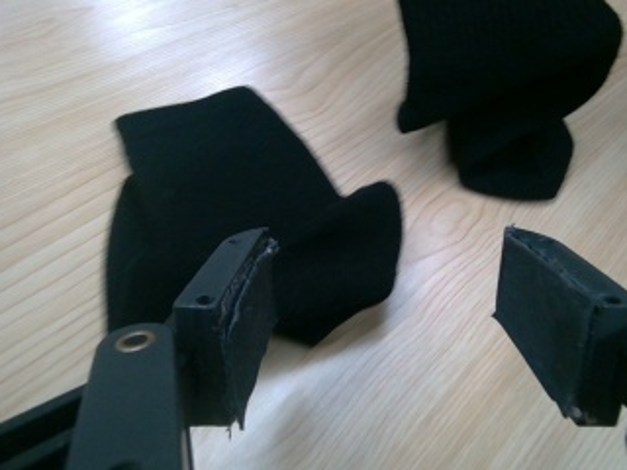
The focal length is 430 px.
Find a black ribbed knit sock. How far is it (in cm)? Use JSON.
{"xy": [512, 57], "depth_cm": 16.4}
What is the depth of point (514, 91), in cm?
18.0
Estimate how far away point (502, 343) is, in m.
0.152
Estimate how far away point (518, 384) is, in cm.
14.4
